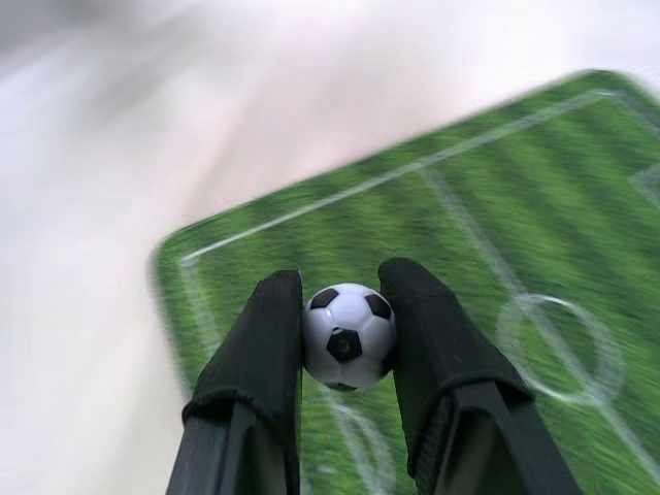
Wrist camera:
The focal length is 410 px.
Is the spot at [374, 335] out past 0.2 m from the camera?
No
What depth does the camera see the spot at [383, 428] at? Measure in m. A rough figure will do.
0.13 m
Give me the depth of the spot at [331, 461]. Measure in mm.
122 mm
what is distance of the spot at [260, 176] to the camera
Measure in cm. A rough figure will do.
18 cm
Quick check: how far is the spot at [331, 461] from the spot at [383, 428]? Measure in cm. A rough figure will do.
2 cm
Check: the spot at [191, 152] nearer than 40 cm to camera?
Yes
